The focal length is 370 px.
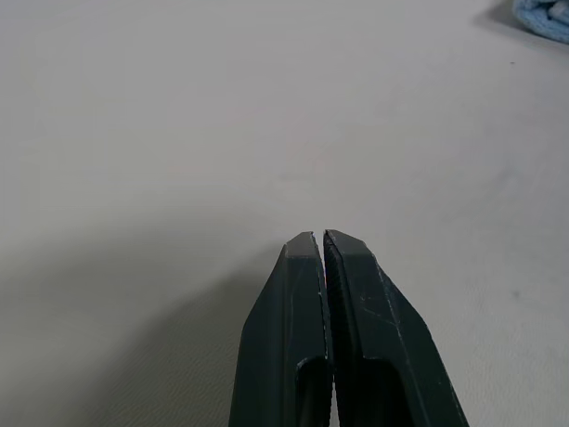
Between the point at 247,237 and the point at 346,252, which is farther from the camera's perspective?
the point at 247,237

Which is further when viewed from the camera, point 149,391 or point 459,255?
point 459,255

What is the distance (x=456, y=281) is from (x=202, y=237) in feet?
0.257

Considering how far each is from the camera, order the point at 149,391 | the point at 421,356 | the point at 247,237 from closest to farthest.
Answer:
1. the point at 421,356
2. the point at 149,391
3. the point at 247,237

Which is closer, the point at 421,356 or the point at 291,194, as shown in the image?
the point at 421,356

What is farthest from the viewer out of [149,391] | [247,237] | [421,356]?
[247,237]

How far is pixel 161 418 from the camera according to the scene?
8.1 cm

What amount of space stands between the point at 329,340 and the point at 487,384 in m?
0.058

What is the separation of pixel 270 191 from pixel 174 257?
0.039m

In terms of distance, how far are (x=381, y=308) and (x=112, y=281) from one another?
7.5cm

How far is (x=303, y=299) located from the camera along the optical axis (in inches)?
2.61

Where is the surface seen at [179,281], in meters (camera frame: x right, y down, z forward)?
(-0.030, 0.019, 0.104)

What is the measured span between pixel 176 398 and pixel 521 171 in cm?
15.0

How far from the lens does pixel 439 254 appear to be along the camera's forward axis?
0.115m

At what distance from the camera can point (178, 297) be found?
3.96 inches

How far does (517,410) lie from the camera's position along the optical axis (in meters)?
0.087

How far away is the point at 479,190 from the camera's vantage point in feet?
0.451

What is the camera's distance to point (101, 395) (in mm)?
83

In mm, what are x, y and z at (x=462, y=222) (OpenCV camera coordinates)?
(62, 3, 126)

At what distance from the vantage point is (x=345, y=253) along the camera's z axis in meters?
0.078

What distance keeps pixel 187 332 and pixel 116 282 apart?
0.026 m

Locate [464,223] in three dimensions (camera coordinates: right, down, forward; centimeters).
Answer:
(6.2, 0.3, 12.5)

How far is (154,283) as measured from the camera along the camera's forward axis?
0.103 meters
